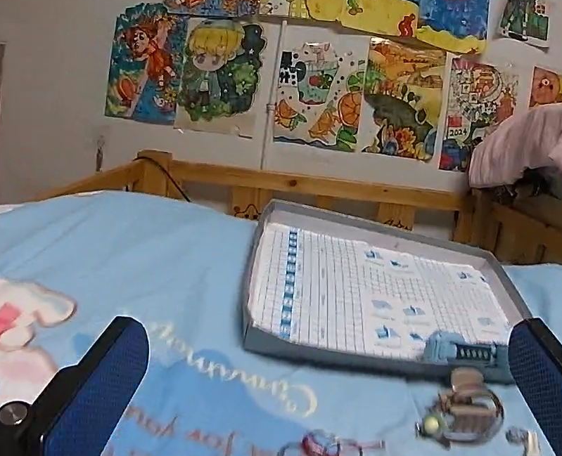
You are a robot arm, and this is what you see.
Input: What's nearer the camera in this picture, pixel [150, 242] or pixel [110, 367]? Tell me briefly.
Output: Between pixel [150, 242] and pixel [110, 367], the one more in the foreground is pixel [110, 367].
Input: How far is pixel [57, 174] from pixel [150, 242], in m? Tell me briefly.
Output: The actual distance between pixel [57, 174] and pixel [150, 242] is close to 1.11 m.
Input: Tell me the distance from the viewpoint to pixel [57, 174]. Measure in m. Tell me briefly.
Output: Pixel [57, 174] is at a depth of 1.37 m.
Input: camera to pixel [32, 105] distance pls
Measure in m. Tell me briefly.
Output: The camera is separated from pixel [32, 105] by 1.31 m.
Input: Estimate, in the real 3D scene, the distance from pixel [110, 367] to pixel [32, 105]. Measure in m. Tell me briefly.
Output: distance from pixel [110, 367] to pixel [32, 105] is roughly 1.55 m
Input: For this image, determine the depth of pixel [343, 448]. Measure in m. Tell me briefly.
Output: From where the picture was taken, pixel [343, 448] is about 0.31 m away.
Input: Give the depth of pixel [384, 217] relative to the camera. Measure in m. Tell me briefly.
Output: The estimated depth of pixel [384, 217] from the camera is 1.34 m.
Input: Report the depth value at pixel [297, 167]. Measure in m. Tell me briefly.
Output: In camera coordinates, pixel [297, 167] has a depth of 1.35 m.
